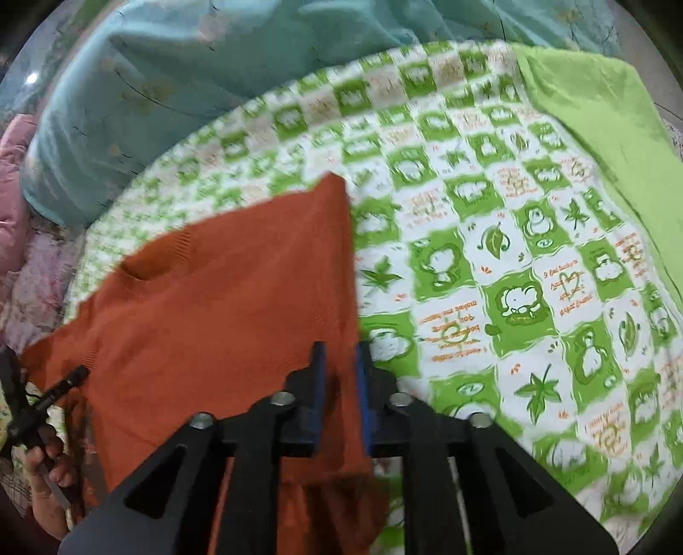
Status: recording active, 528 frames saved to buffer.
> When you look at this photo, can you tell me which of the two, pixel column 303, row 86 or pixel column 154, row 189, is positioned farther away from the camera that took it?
pixel column 154, row 189
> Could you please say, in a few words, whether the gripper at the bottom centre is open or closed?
Slightly open.
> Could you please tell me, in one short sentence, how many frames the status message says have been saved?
The status message says 528 frames have been saved.
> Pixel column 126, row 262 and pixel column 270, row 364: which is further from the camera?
pixel column 126, row 262
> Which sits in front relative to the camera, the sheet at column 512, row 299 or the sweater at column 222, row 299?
the sheet
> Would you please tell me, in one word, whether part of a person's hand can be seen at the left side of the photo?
Yes
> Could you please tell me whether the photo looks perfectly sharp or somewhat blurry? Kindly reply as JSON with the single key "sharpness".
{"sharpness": "somewhat blurry"}
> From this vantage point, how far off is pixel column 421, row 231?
around 171 millimetres
